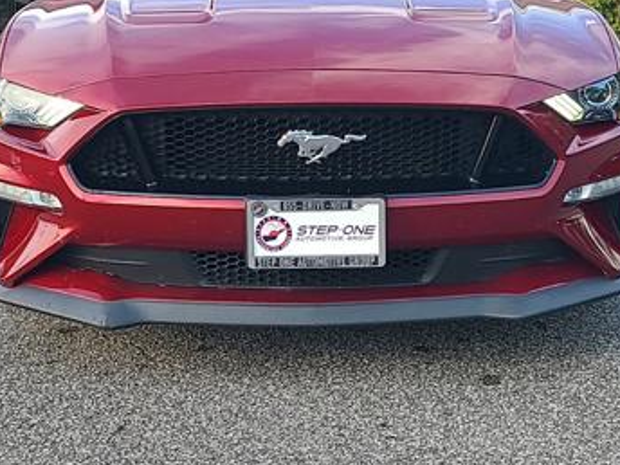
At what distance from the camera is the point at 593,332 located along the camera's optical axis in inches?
141

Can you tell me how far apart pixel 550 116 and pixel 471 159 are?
9.9 inches

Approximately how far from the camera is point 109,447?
2802mm

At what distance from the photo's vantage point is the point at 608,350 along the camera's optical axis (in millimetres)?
3434

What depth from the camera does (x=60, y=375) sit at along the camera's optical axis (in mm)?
3247

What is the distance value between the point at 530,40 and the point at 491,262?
2.23 ft

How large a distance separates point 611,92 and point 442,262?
2.37 feet

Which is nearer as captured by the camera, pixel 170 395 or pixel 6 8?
pixel 170 395

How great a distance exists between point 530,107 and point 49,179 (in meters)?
1.30

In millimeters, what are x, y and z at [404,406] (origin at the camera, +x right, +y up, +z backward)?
(252, -461, -3030)

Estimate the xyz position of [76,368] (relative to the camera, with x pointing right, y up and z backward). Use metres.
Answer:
(-0.67, -0.39, -3.30)

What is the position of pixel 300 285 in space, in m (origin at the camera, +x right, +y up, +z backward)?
(-0.03, -0.14, -3.04)

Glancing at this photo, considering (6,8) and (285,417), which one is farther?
(6,8)

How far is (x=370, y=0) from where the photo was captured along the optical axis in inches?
138

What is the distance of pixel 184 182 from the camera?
9.79ft

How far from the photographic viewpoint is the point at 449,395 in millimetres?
3099

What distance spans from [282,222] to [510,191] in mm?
617

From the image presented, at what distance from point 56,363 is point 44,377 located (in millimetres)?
105

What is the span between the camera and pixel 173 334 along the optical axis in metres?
3.53

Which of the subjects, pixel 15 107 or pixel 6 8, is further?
pixel 6 8

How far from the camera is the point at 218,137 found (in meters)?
2.97
